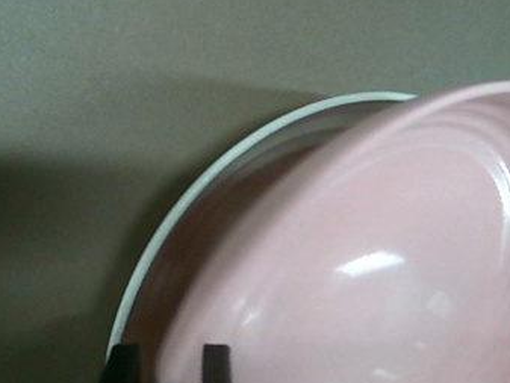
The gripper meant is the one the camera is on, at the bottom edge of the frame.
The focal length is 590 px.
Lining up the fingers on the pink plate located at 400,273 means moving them 76 mm to the right and 20 mm up.
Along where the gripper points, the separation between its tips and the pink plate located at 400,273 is 38 mm.
